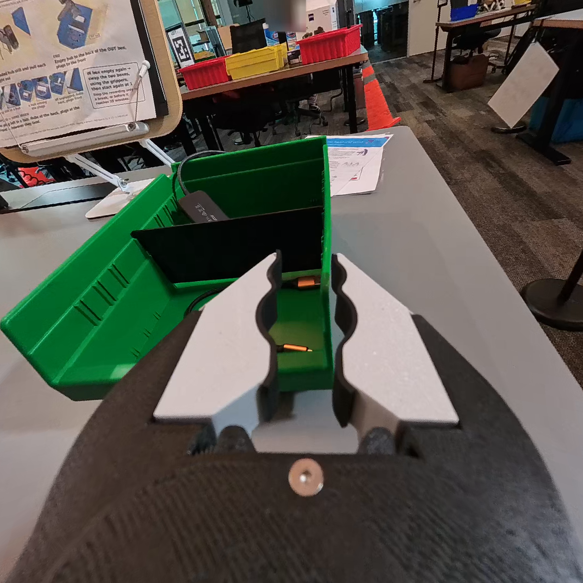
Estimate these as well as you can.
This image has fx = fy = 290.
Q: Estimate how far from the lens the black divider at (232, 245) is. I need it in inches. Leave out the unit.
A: 11.4
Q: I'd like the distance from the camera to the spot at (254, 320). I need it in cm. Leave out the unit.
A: 9.1
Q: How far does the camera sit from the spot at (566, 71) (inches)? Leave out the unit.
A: 59.3
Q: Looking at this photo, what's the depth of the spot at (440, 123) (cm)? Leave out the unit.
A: 261.8
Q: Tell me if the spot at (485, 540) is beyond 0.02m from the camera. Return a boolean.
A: True
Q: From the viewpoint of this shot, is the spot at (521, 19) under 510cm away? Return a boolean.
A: True
